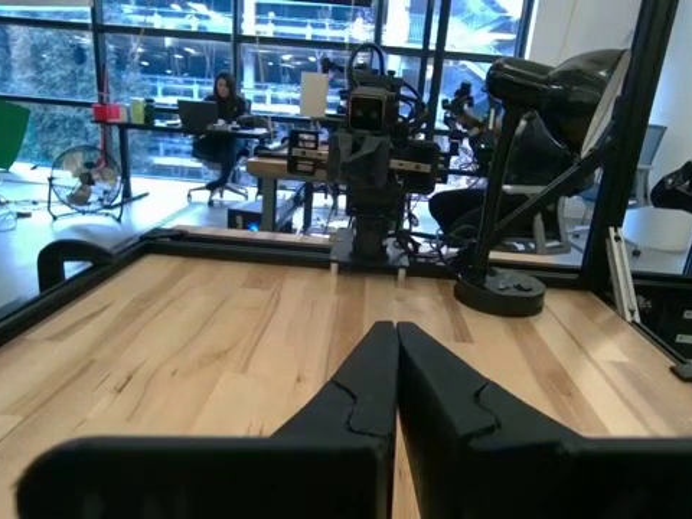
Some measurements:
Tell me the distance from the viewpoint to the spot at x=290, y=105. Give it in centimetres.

425.7 cm

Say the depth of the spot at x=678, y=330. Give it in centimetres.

73.1 cm

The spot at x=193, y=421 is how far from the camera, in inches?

14.9 in

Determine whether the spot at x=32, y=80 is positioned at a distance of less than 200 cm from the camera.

no

